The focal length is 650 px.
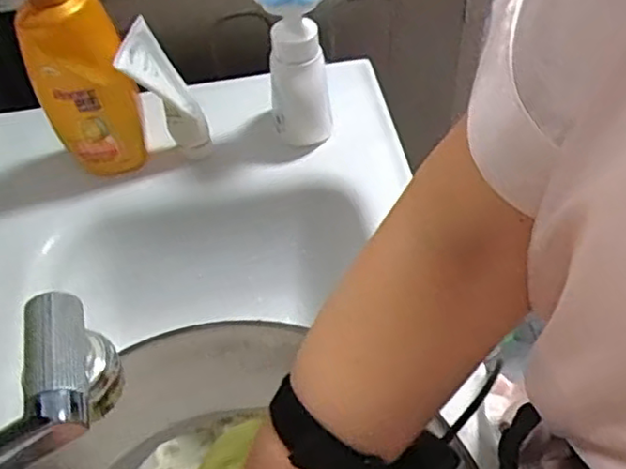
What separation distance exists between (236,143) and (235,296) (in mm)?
170

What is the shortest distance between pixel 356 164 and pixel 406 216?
0.403m

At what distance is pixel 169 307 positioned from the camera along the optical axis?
2.326 feet

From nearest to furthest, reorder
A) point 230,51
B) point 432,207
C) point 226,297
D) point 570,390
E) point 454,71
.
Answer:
1. point 570,390
2. point 432,207
3. point 226,297
4. point 230,51
5. point 454,71

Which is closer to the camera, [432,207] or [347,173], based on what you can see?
[432,207]

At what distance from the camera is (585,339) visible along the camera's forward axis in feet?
0.730

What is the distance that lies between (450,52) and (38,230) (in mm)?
588

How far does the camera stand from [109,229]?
66.7 cm

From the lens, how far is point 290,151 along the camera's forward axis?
70.9 centimetres

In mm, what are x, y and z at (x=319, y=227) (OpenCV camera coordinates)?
(7, -8, 713)

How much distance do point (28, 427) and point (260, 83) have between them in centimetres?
57.3

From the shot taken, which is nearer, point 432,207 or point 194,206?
point 432,207

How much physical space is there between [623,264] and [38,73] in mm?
536

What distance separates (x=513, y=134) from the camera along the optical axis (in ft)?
0.842

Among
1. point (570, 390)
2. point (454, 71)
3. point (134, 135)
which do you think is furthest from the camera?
point (454, 71)

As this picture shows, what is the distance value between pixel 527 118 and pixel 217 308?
52.6cm

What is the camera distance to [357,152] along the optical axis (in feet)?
2.352

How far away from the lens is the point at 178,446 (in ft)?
1.806

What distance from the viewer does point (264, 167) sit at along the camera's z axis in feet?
2.294

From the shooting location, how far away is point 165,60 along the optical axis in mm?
646

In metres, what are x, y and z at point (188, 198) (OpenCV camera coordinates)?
(-0.132, -0.038, 0.685)

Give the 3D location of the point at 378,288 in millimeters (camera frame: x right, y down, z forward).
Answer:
(32, 26, 318)

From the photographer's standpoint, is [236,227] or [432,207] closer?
[432,207]
